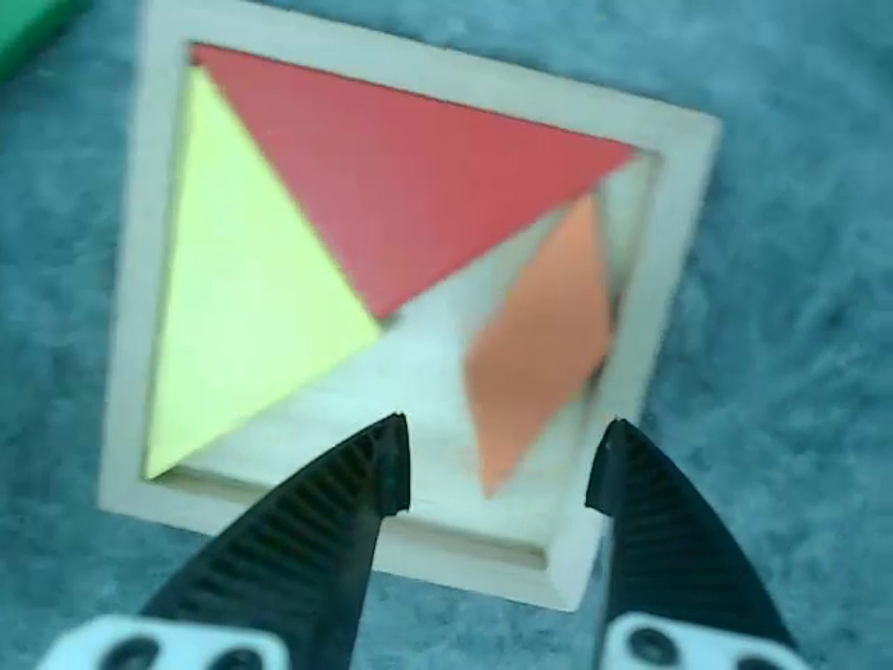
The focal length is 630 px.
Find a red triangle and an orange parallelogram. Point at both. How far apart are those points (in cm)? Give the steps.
Red triangle: at (406, 182), depth ≈ 13.9 cm
Orange parallelogram: at (543, 335), depth ≈ 14.9 cm
Gap across the image ≈ 4.6 cm
Depth gap = 14.9 - 13.9 = 1.0 cm
Distance = √(gap across the image² + depth gap²) = √(4.6² + 1.0²) = 4.7 cm
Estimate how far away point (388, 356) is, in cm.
15.3
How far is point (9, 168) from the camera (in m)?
0.146
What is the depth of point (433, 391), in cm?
15.4
